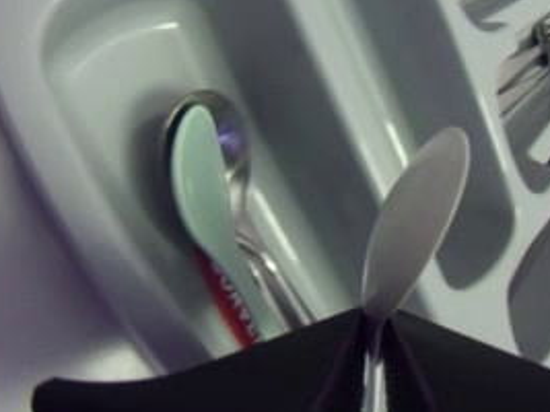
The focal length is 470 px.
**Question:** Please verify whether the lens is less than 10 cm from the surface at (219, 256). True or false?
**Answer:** false

